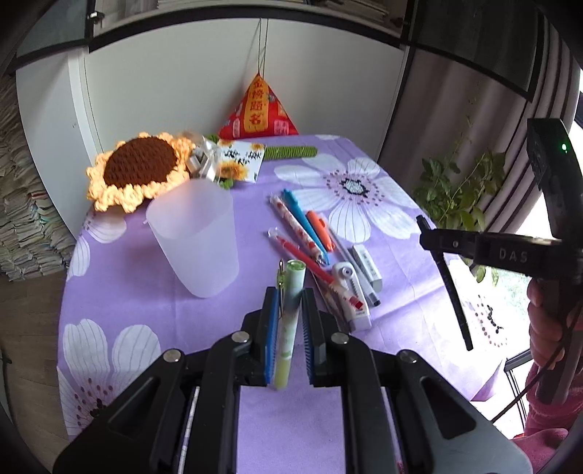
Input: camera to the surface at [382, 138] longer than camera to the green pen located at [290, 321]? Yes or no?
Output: Yes
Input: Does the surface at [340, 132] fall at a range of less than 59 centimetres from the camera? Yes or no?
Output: No
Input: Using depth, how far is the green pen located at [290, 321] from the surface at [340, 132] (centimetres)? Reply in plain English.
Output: Measured point to point, the green pen located at [290, 321] and the surface at [340, 132] are 79.7 centimetres apart.
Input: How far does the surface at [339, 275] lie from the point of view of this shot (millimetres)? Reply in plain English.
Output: The camera sees the surface at [339, 275] at a depth of 234 millimetres.
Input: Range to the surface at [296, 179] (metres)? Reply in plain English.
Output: In this image, the depth of the surface at [296, 179] is roughly 0.370 metres.
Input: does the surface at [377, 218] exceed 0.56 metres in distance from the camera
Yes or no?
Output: No
